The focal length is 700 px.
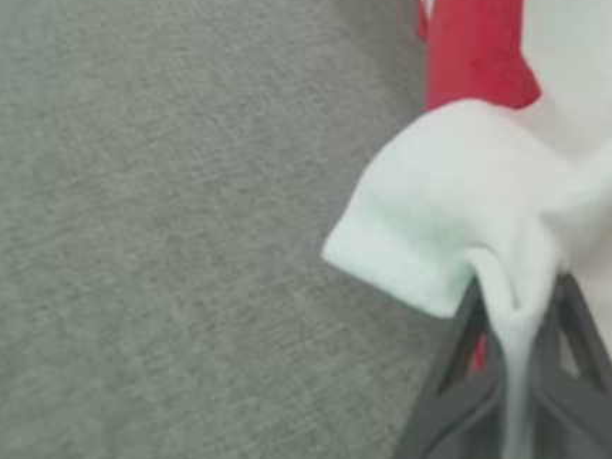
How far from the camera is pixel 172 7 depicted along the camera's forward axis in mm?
214

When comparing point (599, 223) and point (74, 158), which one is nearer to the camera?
point (599, 223)

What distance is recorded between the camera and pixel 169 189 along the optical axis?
0.513 ft

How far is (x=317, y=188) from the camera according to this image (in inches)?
6.05

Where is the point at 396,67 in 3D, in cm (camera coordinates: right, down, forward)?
(2.4, -4.3, 18.5)

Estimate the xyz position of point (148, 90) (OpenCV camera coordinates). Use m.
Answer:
(-0.036, -0.033, 0.183)

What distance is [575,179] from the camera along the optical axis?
0.10 metres

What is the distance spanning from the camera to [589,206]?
97mm

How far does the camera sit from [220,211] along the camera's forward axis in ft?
0.49

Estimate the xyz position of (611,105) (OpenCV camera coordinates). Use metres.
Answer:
(0.049, -0.021, 0.106)

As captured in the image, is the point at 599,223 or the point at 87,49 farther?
the point at 87,49

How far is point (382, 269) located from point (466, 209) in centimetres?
2.0

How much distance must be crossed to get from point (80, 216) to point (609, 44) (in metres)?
0.11

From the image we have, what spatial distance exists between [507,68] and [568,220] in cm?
4.7

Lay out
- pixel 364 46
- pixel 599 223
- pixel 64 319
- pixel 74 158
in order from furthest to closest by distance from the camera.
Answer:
1. pixel 364 46
2. pixel 74 158
3. pixel 64 319
4. pixel 599 223

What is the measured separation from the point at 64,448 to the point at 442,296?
0.207ft

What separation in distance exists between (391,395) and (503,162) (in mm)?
44

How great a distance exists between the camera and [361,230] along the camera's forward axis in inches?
4.76

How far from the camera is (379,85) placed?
0.18 meters

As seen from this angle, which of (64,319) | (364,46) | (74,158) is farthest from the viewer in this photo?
(364,46)

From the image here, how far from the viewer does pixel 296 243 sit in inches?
5.63

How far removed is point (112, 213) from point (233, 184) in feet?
0.08
